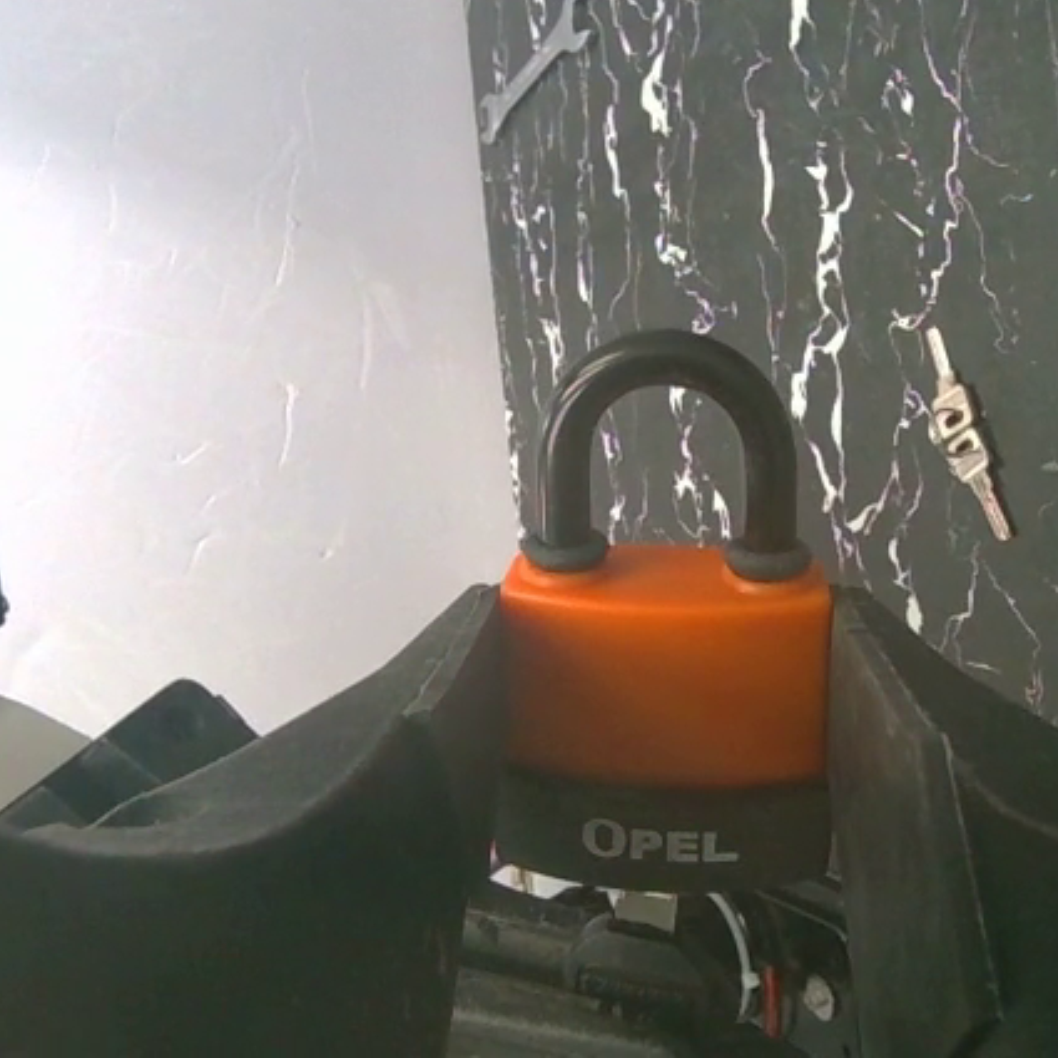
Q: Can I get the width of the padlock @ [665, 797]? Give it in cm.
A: about 4 centimetres
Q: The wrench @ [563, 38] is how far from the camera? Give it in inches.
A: about 25 inches
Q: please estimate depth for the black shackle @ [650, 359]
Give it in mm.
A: about 126 millimetres
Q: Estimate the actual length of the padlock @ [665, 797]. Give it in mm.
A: about 70 millimetres
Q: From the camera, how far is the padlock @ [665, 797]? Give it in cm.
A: about 13 centimetres
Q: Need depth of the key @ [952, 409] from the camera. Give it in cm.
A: about 39 centimetres
